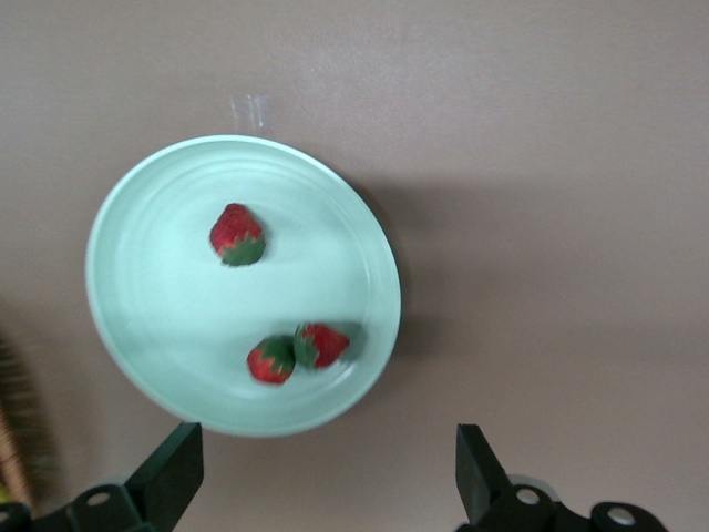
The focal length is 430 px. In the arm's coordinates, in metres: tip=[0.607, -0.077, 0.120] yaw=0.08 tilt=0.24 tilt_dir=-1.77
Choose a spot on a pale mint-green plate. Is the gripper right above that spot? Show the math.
Pale mint-green plate: pixel (155, 311)
Where the gripper would land: (354, 306)
Gap right in the picture ≈ -0.136 m
Gap up in the picture ≈ -0.004 m
Picture right, in the arm's axes = (cos(yaw), sin(yaw)) = (cos(0.08), sin(0.08)) = (0.997, 0.080)
Picture up, in the arm's axes = (-sin(yaw), cos(yaw)) = (-0.080, 0.997)
Move = gap right * picture right + gap up * picture up = -0.136 * (0.997, 0.080) + (-0.004) * (-0.080, 0.997) = (-0.135, -0.015) m
Goal = tip + move = (0.607, -0.077) + (-0.135, -0.015) = (0.472, -0.092) m
Length of the move = sqrt((-0.135)^2 + (-0.015)^2) = 0.136 m
Lined up (within 0.02 m)? 0.136 >= 0.02, so no
